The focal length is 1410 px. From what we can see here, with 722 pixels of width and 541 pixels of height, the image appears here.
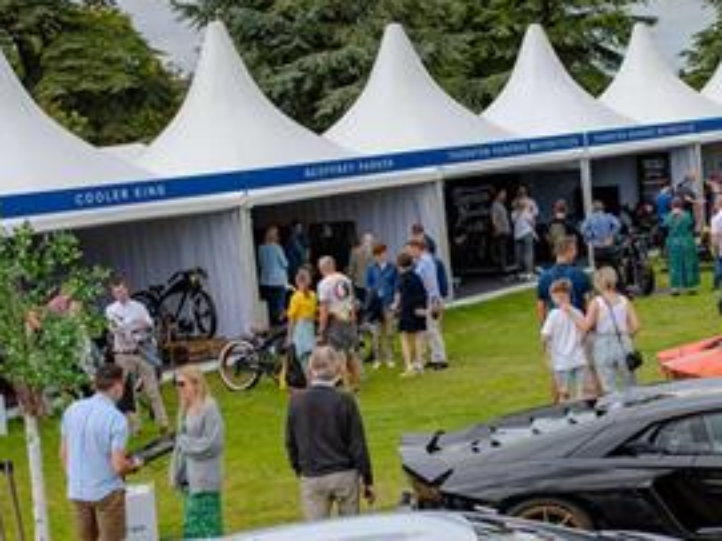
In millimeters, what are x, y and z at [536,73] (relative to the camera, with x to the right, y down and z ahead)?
(3864, -4322, 30904)

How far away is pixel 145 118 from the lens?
2058 inches

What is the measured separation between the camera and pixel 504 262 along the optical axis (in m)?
30.0

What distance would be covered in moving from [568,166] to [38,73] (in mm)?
24645

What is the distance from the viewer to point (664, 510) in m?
9.10

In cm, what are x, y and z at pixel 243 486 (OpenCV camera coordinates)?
(-111, 206, 1346)

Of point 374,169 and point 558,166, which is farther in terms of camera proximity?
point 558,166

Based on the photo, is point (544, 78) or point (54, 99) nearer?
point (544, 78)

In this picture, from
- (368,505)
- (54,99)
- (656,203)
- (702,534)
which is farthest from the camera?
(54,99)

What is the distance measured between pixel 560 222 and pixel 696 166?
5.63m

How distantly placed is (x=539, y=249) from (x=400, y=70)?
5.38 meters

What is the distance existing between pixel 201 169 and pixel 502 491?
1447 cm

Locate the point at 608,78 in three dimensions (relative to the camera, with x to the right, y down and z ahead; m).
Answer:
(10.07, -7.79, 57.04)

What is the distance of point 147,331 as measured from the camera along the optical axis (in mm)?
17376

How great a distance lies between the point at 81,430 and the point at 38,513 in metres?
1.33

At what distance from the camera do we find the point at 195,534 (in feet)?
32.9

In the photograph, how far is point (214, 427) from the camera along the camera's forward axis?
32.7 ft

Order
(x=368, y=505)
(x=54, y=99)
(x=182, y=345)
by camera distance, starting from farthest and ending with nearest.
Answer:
(x=54, y=99), (x=182, y=345), (x=368, y=505)

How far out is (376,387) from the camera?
18203mm

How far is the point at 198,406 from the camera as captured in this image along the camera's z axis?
10011 mm

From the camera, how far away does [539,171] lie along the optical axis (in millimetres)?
32000

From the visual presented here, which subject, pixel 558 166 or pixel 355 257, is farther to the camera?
pixel 558 166

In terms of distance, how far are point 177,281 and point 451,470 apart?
1339 centimetres
